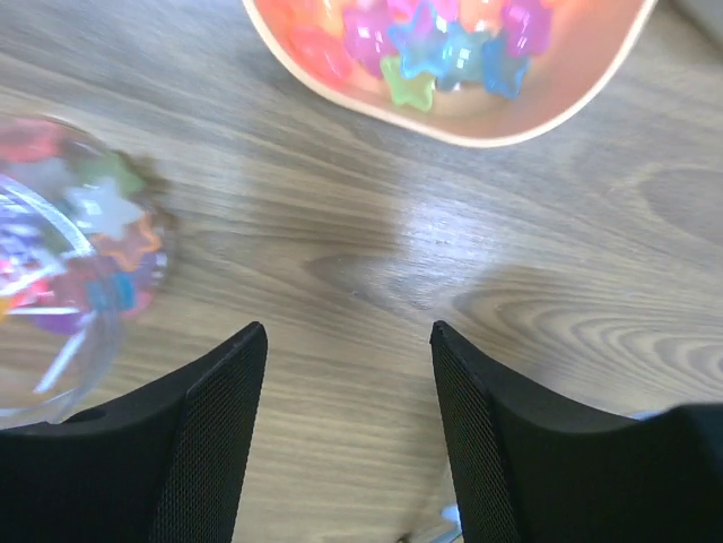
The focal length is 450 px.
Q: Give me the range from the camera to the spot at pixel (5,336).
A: Depth: 18.0 cm.
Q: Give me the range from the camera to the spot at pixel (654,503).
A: Depth: 3.8 cm.
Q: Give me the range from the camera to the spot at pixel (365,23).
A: Depth: 13.4 cm.
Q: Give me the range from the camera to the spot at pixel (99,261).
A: Depth: 14.8 cm.
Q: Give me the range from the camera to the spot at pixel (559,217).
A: Depth: 18.0 cm.
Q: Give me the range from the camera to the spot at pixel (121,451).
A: Depth: 6.1 cm.
